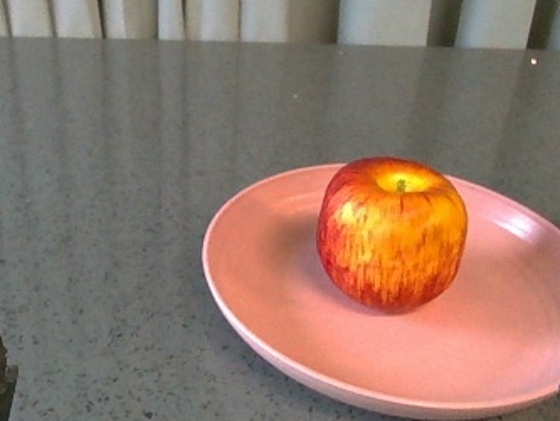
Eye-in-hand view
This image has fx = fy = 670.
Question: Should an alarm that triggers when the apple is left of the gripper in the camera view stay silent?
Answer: yes

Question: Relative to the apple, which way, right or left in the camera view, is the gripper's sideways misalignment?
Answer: left

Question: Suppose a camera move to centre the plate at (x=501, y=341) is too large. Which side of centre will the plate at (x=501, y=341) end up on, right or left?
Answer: left

